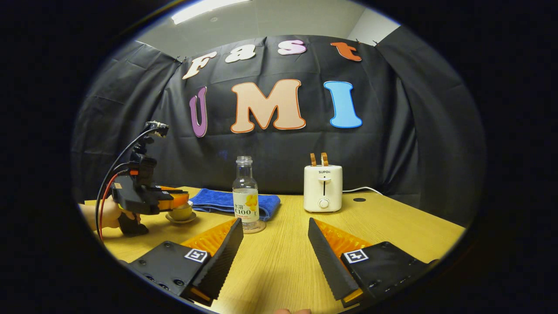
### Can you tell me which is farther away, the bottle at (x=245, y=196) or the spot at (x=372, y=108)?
the spot at (x=372, y=108)

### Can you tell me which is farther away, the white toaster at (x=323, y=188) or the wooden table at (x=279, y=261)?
the white toaster

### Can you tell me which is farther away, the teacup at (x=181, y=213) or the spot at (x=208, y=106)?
the spot at (x=208, y=106)

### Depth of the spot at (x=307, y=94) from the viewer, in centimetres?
59.8 cm

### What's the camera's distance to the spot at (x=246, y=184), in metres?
0.304 m

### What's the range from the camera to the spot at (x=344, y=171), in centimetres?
59.1 cm

